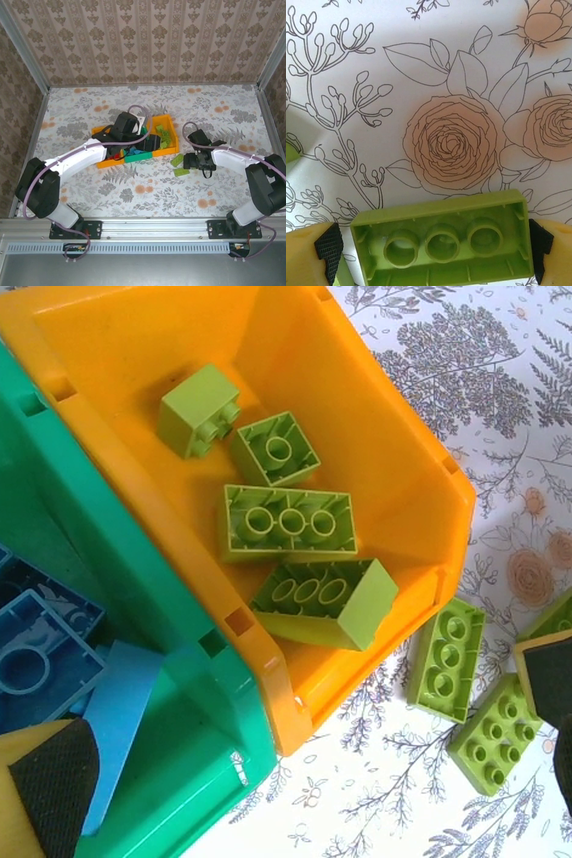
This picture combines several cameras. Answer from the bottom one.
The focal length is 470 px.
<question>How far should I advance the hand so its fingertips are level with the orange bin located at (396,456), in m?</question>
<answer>0.138 m forward.</answer>
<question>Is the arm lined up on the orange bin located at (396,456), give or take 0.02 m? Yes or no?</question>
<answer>no</answer>
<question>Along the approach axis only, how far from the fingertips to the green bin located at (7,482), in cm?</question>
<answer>About 12.7 cm.</answer>
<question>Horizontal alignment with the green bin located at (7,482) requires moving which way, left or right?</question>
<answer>Left!</answer>
